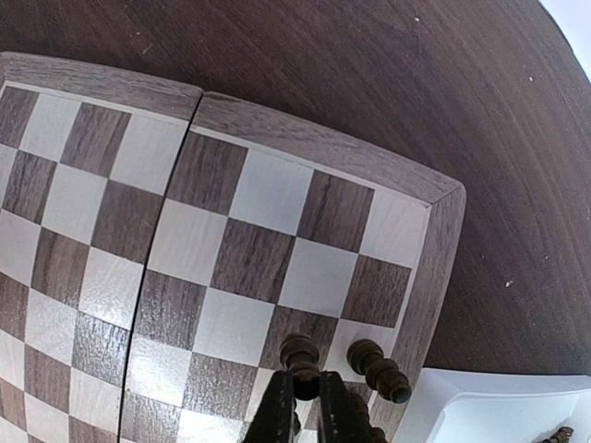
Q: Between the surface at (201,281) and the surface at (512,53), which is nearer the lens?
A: surface at (201,281)
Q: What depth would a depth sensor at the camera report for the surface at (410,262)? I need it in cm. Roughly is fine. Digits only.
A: 14
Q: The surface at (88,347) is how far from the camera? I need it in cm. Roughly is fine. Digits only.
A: 11
